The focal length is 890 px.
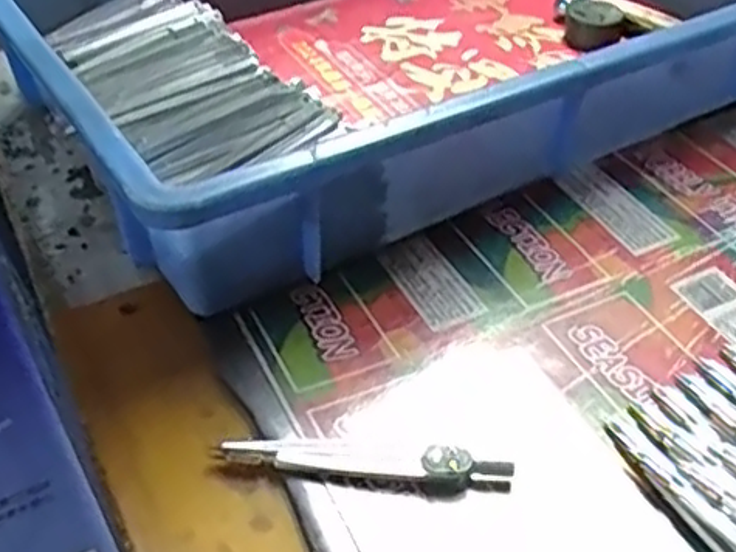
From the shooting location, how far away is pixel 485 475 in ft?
1.10

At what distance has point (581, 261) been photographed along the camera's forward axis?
430 millimetres

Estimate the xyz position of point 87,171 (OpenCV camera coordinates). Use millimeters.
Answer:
(-150, -56, 479)

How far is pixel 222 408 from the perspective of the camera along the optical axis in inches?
14.44

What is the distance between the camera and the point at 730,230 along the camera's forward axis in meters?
0.44

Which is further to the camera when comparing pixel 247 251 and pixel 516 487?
pixel 247 251

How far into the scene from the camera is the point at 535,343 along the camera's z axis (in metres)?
0.39

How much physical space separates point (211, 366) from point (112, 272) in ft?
0.29

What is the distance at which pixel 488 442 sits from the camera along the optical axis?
347 millimetres

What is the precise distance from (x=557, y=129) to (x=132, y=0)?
273 mm

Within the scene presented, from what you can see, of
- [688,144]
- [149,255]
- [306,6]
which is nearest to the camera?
[149,255]

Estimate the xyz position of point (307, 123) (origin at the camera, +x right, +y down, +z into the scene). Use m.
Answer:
(-0.028, -0.070, 0.406)

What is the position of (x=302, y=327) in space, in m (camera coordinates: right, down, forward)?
(-0.029, 0.023, 0.396)

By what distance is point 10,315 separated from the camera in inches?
25.21

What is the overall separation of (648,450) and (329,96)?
0.29 meters

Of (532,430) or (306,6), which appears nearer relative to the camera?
(532,430)

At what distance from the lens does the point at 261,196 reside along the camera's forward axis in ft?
1.15

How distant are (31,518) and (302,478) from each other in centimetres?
24.9

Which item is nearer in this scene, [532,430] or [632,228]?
[532,430]

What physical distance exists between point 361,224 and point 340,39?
0.736ft

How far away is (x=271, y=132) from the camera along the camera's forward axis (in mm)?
412

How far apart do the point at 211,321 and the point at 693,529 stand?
21.3 centimetres

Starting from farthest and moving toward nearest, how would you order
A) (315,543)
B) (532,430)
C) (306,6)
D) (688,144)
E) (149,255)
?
1. (306,6)
2. (688,144)
3. (149,255)
4. (532,430)
5. (315,543)
